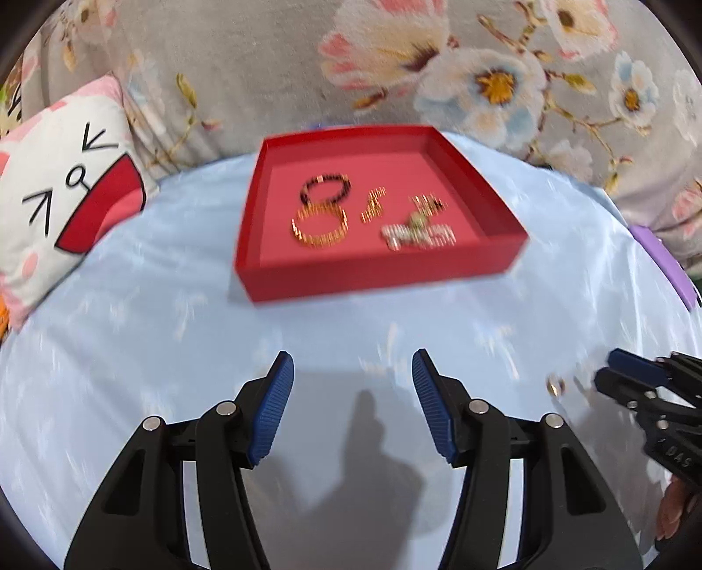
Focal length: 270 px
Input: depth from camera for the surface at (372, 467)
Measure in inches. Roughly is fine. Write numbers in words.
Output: Five inches.
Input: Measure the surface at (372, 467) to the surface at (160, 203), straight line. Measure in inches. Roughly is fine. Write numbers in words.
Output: Sixteen inches.
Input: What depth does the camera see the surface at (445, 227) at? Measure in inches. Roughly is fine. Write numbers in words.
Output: Ten inches.
